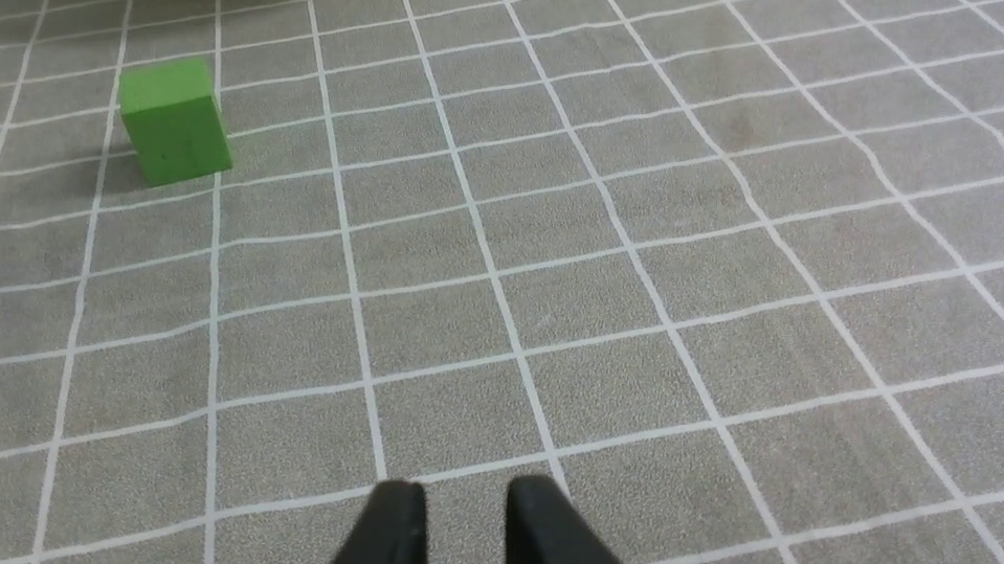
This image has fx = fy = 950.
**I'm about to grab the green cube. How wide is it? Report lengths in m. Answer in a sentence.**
It measures about 0.037 metres.

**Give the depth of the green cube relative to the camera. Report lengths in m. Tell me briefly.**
About 0.383 metres from the camera.

